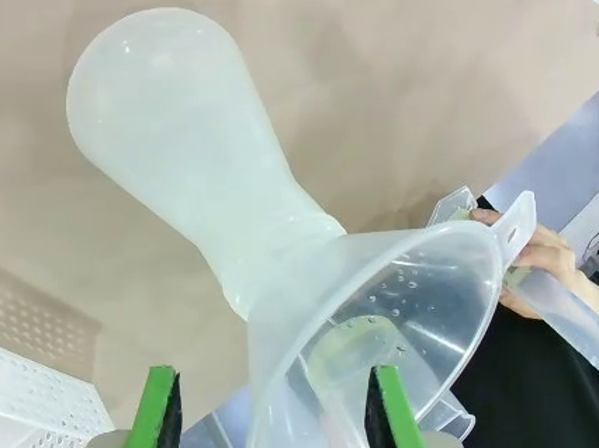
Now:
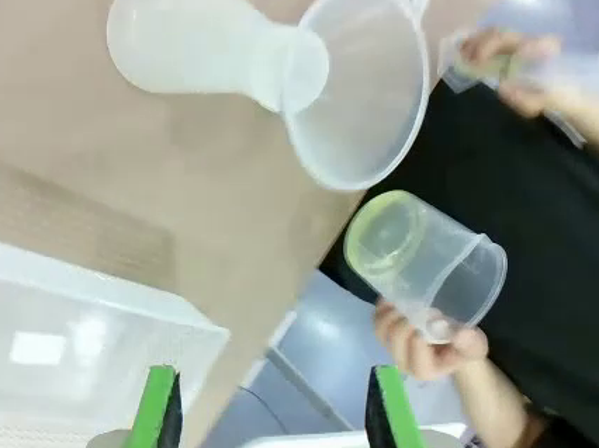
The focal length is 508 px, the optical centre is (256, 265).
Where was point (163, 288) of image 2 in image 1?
[74, 371]
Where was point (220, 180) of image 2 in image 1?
[169, 277]
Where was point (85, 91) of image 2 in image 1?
[22, 145]
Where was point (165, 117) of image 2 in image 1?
[119, 196]
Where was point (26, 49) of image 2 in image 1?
out of view
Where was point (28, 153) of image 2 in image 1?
out of view
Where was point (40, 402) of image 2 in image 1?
out of view
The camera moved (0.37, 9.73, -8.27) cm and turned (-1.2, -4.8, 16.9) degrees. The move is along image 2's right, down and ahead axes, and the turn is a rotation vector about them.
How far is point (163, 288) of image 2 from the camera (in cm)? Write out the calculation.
In image 1: (74, 371)
Lens distortion: too large to triangulate
Estimated depth ≈ 51.2 cm
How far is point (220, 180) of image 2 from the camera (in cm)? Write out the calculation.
In image 1: (169, 277)
Lens distortion: small
Without the rotation = (169, 277) rotated by (1.2, 4.8, -16.9) degrees = (217, 285)
Parallax in y = 285 - 180 = 105 px
Pixels from centre = 285 - 265 = 20 px
Depth = (focal length × move down - pixels from centre × move ahead) / parallax = (508 × 9.73 - 20 × (-8.27)) / 105 = (4942.84 - (-165.4)) / 105 = 5108.24 / 105 = 48.6 cm
